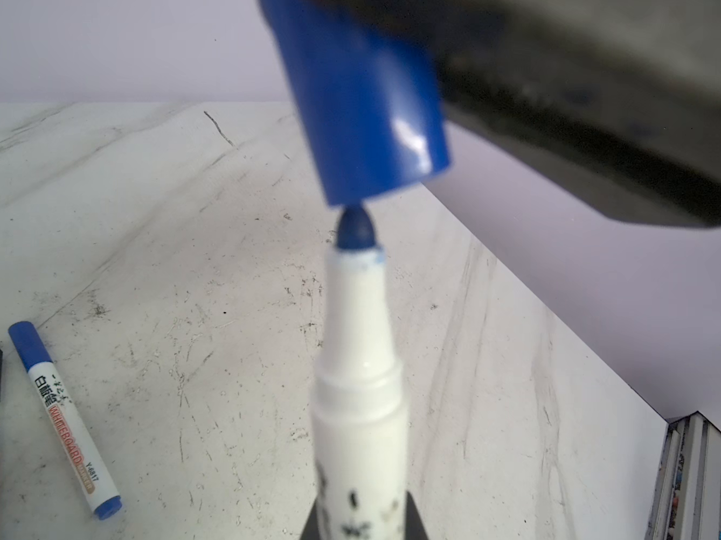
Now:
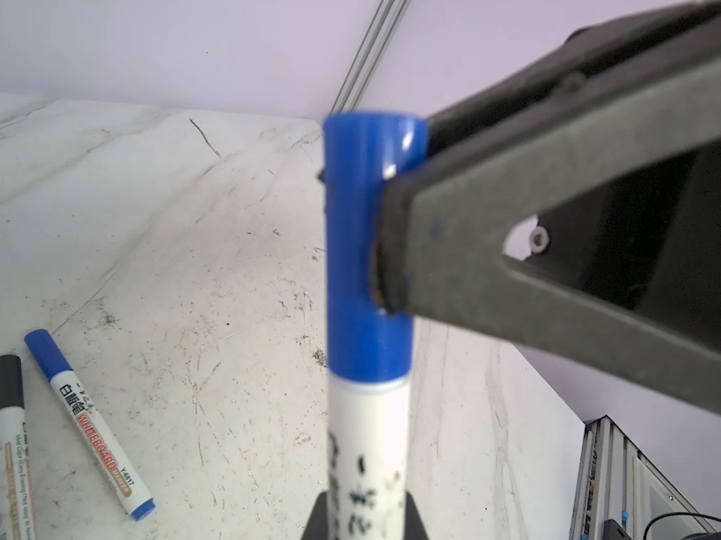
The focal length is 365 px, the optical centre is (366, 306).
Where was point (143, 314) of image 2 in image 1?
[135, 305]
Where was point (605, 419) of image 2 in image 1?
[697, 416]
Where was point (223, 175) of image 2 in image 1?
[234, 163]
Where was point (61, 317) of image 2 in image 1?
[51, 310]
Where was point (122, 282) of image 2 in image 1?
[116, 273]
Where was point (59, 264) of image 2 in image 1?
[55, 258]
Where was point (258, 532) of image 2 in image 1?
[237, 537]
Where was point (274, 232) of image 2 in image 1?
[285, 216]
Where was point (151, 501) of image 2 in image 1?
[117, 499]
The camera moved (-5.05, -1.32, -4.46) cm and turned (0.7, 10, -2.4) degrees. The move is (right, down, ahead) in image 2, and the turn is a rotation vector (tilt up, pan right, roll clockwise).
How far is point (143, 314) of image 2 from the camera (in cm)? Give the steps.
Match in image 1: (135, 305)
Lens distortion: small
Corrected for the turn = (135, 305) rotated by (-0.7, -10, 2.4) degrees = (34, 297)
Shift in x = 34 - 143 = -109 px
Pixels from centre = 34 - 366 = -332 px
Depth = (focal length · move right - pixels from centre · move ahead) / shift = (365 · (-5.05) - (-332) · (-4.46)) / (-109) = (-1843.25 - 1480.72) / (-109) = -3323.97 / (-109) = 30.5 cm
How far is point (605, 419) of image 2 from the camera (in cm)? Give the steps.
Match in image 1: (697, 416)
Lens distortion: small, but non-square pixels can throw off triangulation
Estimated depth ≈ 63.3 cm
